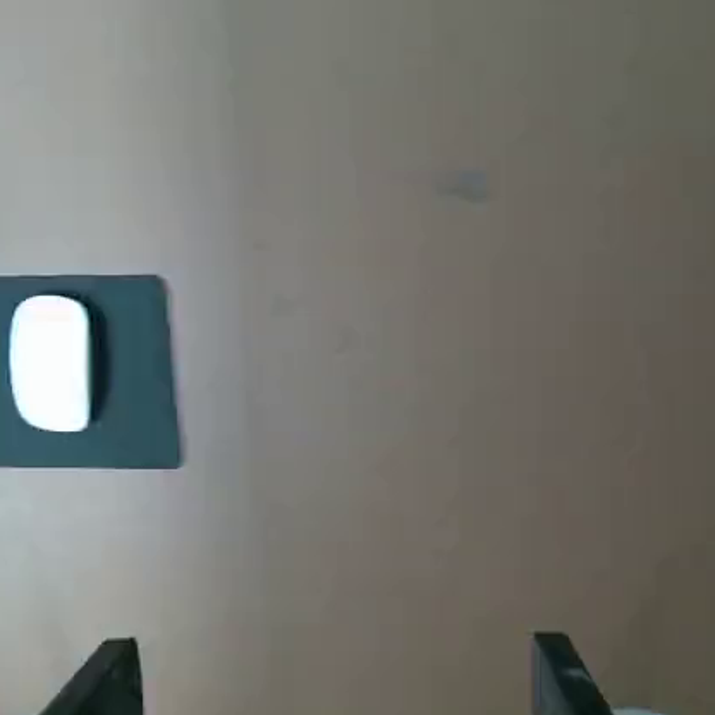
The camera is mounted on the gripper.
The mouse less wide than 10 centimetres? Write 1 for yes and 0 for no.
Answer: 1
Along its longest axis, how long is the mouse (centimeters)? A rough figure will do.
Answer: 11 centimetres.
So how far away from us is the mouse in this picture (centimeters)? A rough figure will do.
Answer: 53 centimetres.
